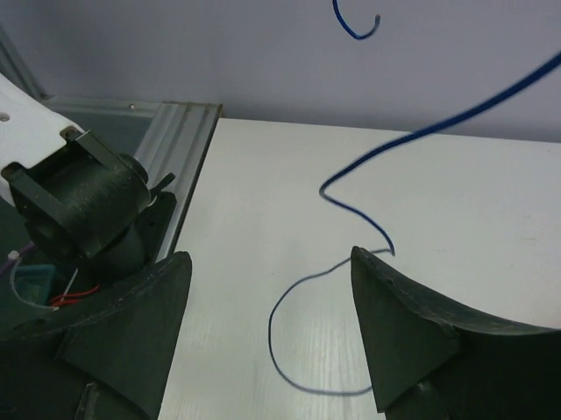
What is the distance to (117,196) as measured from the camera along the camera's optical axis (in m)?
0.26

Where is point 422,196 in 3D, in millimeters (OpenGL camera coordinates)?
(174, 20, -430)

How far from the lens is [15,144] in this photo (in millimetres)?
230

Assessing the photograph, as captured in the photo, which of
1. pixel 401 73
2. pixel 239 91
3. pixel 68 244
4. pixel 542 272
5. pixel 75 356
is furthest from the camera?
pixel 239 91

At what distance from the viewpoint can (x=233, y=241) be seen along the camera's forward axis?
38.5 cm

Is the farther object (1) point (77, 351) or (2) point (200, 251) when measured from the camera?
(2) point (200, 251)

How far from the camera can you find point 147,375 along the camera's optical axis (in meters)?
0.10

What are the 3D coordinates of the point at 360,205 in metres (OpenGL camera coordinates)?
(0.095, 0.009, -0.420)

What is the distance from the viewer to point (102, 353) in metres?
0.08

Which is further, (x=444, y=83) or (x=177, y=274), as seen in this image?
(x=444, y=83)

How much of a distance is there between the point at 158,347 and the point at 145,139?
0.44m

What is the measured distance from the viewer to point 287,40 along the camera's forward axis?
0.45m

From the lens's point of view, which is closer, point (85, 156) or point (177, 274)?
point (177, 274)

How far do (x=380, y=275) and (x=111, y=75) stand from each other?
0.55 metres

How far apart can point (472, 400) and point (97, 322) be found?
7.6cm

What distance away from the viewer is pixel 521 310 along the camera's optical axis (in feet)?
1.11

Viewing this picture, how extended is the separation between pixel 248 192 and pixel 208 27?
0.734 feet

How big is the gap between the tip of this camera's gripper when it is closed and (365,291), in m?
0.04

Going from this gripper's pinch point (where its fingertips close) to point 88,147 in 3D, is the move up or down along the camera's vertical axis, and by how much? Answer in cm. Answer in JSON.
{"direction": "up", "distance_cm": 6.7}

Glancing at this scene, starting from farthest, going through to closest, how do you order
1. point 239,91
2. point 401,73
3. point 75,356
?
point 239,91 → point 401,73 → point 75,356

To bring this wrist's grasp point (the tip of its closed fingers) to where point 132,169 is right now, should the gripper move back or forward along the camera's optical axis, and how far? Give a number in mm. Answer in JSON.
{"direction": "forward", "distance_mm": 120}

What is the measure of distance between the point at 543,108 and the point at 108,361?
61.4 centimetres

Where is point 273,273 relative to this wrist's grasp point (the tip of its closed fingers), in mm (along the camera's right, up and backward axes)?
(-3, -44, -211)

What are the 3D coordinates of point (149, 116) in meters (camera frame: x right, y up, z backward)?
(-0.203, 0.147, -0.528)

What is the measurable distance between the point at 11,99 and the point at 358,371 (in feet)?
1.12

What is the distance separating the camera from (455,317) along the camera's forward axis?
7.5 cm

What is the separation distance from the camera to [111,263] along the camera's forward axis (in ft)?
1.00
